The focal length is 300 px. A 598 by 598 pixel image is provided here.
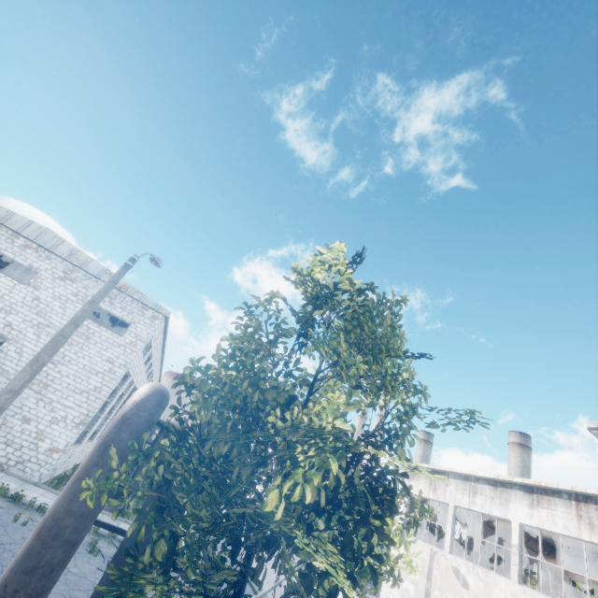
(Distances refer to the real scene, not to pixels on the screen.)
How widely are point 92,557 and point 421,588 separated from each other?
736 inches

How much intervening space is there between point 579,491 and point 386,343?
17.9 meters

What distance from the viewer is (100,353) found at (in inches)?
746

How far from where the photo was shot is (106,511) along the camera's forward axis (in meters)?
16.1

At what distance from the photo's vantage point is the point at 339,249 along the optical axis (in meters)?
5.54

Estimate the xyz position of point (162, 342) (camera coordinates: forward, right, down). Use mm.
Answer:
(27859, -12754, 4048)

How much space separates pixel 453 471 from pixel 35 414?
1021 inches

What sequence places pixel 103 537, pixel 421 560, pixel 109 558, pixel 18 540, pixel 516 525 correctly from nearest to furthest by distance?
pixel 18 540 < pixel 109 558 < pixel 103 537 < pixel 516 525 < pixel 421 560

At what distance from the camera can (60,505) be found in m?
3.79

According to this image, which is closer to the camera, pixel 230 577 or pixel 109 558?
pixel 230 577

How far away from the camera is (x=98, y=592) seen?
3699mm

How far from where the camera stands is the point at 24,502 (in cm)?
1289

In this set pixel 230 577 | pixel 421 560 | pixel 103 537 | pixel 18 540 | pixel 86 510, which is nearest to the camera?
pixel 230 577

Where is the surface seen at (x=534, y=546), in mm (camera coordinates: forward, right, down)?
(26750, 21107, 22111)

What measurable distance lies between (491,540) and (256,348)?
5154 centimetres

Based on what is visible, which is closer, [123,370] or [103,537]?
[103,537]

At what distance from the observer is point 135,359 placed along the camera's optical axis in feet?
67.5

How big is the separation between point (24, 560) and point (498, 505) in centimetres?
2193

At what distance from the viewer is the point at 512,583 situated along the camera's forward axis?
14836 mm

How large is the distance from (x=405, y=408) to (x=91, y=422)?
961 inches

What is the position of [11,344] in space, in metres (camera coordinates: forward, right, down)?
(17.33, -16.65, 2.63)

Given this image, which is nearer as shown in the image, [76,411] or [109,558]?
[109,558]

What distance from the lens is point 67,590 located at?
879cm
